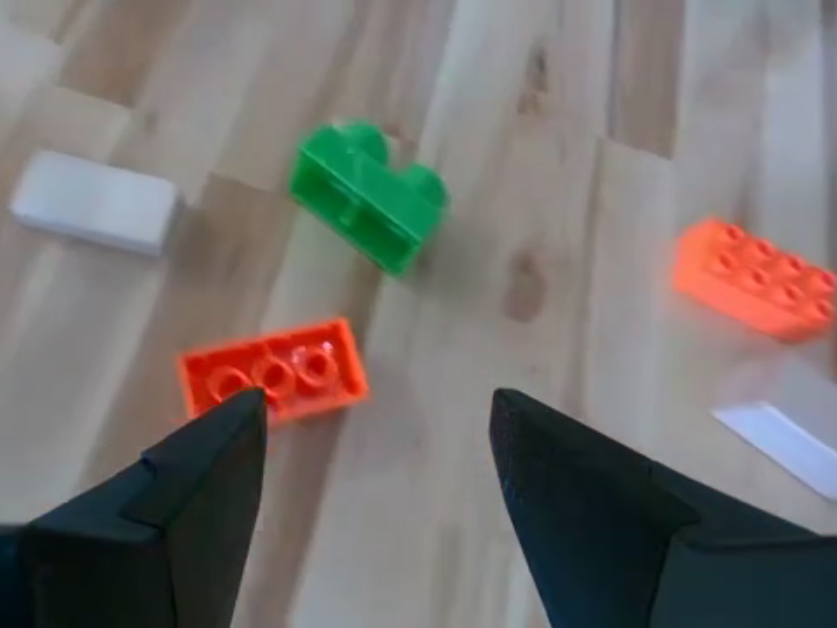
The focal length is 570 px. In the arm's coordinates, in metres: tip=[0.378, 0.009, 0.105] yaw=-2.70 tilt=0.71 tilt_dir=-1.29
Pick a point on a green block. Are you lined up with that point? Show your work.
Green block: pixel (368, 189)
Going straight down, the gripper lands at: (323, 473)
Offset right in the picture ≈ 0.013 m
Offset up in the picture ≈ 0.107 m
Picture right, in the arm's axes = (cos(yaw), sin(yaw)) = (cos(-2.70), sin(-2.70)) = (-0.904, -0.427)
Picture up, in the arm's axes = (-sin(yaw), cos(yaw)) = (0.427, -0.904)
Move = offset right * picture right + offset up * picture up = 0.013 * (-0.904, -0.427) + 0.107 * (0.427, -0.904) = (0.034, -0.102) m
New position = tip + move = (0.378, 0.009) + (0.034, -0.102) = (0.412, -0.093) m
Distance to move = sqrt(0.034^2 + (-0.102)^2) = 0.108 m
Lined up (within 0.02 m)? 0.108 >= 0.02, so no
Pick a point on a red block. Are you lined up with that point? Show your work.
Red block: pixel (272, 372)
Going straight down, the gripper lands at: (323, 473)
Offset right in the picture ≈ -0.022 m
Offset up in the picture ≈ 0.034 m
Picture right, in the arm's axes = (cos(yaw), sin(yaw)) = (cos(-2.70), sin(-2.70)) = (-0.904, -0.427)
Picture up, in the arm's axes = (-sin(yaw), cos(yaw)) = (0.427, -0.904)
Move = offset right * picture right + offset up * picture up = -0.022 * (-0.904, -0.427) + 0.034 * (0.427, -0.904) = (0.034, -0.021) m
New position = tip + move = (0.378, 0.009) + (0.034, -0.021) = (0.412, -0.012) m
Distance to move = sqrt(0.034^2 + (-0.021)^2) = 0.040 m
Lined up (within 0.02 m)? 0.040 >= 0.02, so no
